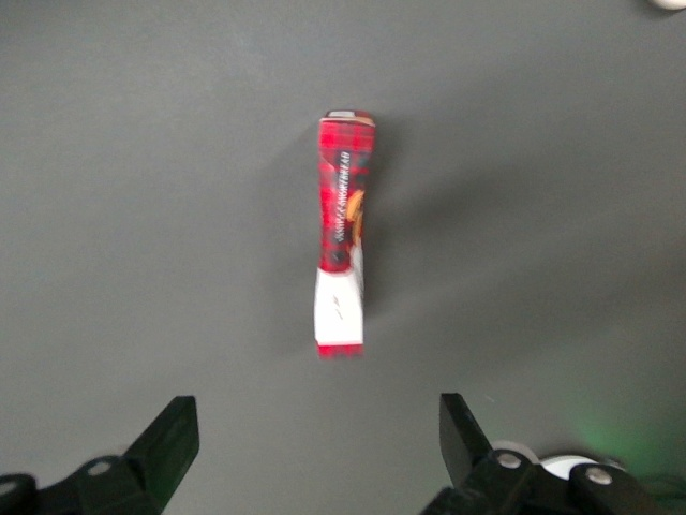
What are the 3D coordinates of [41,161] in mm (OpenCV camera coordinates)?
(-291, -97, 395)

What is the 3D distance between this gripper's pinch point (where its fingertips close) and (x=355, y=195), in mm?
197

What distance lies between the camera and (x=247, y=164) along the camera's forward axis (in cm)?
40.3

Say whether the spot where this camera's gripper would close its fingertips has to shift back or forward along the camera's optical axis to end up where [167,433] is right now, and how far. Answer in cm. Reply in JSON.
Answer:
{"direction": "back", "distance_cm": 3.9}

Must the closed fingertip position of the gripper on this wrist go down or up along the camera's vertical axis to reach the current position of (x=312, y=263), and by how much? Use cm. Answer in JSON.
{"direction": "up", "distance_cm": 5.2}

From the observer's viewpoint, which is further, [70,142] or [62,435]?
[62,435]

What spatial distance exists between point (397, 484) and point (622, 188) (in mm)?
459

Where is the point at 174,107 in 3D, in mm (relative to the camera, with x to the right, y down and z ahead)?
(-159, -144, 383)

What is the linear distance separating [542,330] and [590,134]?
221 mm

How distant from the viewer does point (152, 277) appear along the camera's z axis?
1.448 ft

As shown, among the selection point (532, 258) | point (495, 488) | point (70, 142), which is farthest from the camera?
point (532, 258)

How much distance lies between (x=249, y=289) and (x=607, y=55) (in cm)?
41.6

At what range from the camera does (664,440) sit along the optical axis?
0.56 meters

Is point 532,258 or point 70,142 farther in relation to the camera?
point 532,258

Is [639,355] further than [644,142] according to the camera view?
Yes

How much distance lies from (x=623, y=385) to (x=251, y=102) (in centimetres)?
55.0

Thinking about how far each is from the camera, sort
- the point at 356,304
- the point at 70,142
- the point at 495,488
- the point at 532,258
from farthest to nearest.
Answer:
the point at 532,258 → the point at 70,142 → the point at 356,304 → the point at 495,488

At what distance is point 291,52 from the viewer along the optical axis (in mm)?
369

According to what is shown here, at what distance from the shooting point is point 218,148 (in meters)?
0.40

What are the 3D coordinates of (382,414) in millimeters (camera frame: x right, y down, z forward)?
(45, 190, 520)

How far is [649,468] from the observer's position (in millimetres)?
578

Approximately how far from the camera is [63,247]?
42.7 centimetres

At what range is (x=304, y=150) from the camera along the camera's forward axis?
1.313ft

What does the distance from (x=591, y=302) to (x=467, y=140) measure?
0.24 m

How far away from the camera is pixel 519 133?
15.90 inches

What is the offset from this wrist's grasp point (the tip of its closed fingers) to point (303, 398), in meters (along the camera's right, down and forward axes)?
(-0.039, 0.112, 0.342)

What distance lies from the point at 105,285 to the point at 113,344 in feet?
0.24
